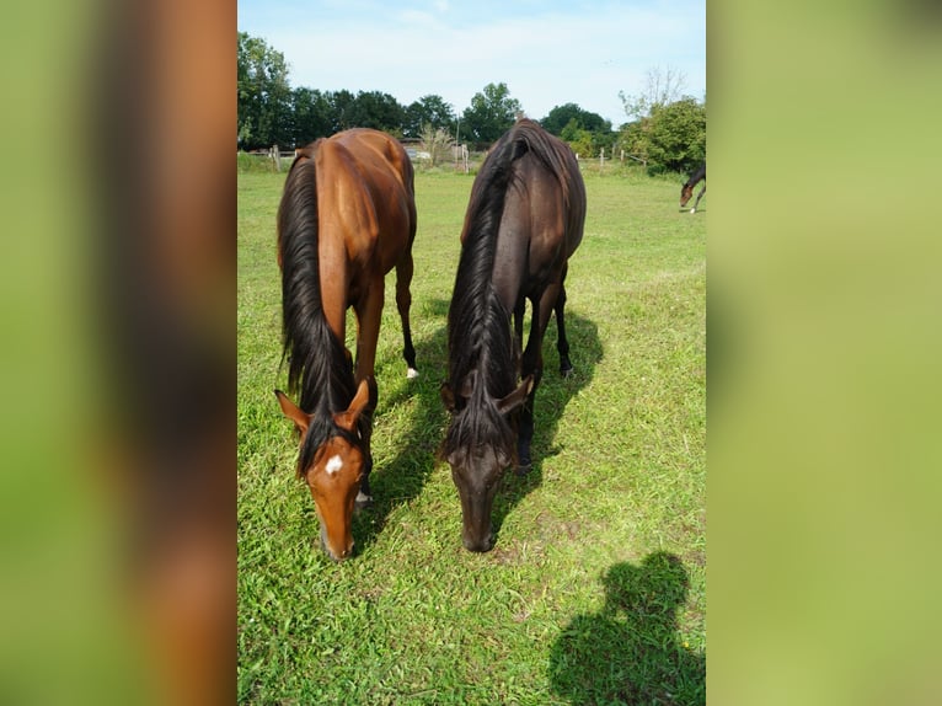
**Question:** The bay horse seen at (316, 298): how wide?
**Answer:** Approximately 0.49m.

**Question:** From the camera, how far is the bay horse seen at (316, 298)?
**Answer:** Approximately 2.74m.

